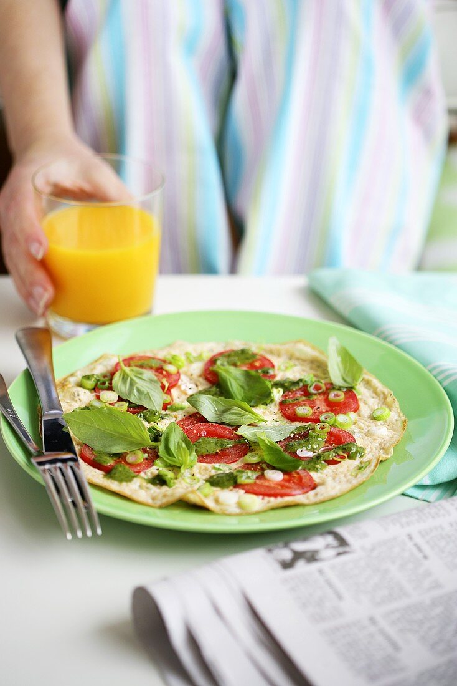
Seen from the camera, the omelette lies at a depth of 608 millimetres.
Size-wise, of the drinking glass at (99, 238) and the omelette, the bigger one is the omelette.
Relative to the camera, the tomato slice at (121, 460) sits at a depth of 579 millimetres.
